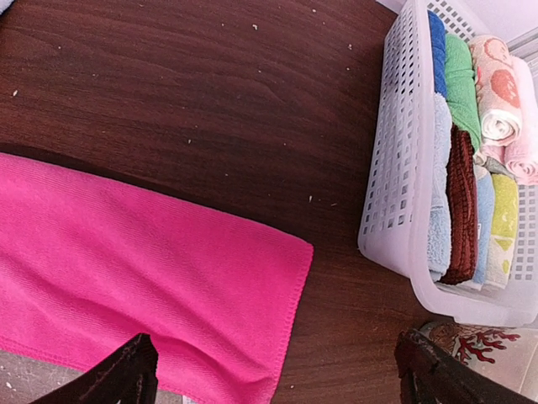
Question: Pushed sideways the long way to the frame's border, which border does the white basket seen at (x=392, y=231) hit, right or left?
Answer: Left.

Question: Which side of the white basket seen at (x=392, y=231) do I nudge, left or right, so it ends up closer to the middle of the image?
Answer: Right.

